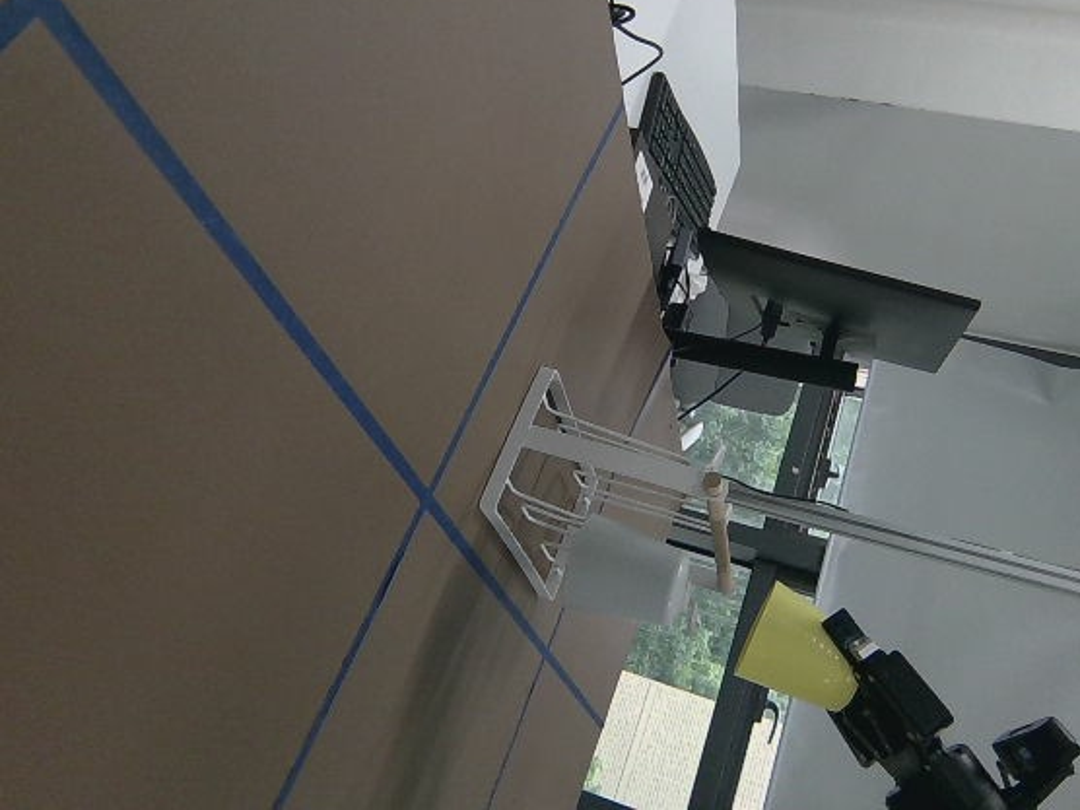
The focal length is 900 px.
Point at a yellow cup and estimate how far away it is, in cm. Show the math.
Location: (791, 655)
Endpoints: (752, 626), (853, 676)
Apparent size = √((853 - 752)² + (676 - 626)²) = 113 px
Real size ≈ 8.4 cm
Distance from the camera = focal length · real size / apparent size = 900 · 8.4 / 113 = 66.9 cm
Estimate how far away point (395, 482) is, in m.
0.56
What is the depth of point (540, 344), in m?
0.74
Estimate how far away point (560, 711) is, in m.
1.04
